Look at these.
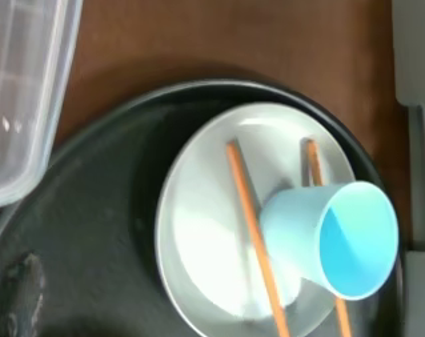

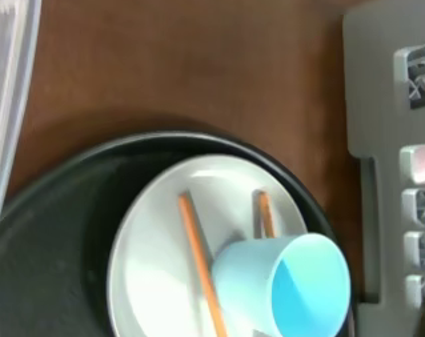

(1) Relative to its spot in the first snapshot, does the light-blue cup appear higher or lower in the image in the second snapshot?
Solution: lower
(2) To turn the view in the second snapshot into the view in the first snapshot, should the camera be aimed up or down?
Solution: down
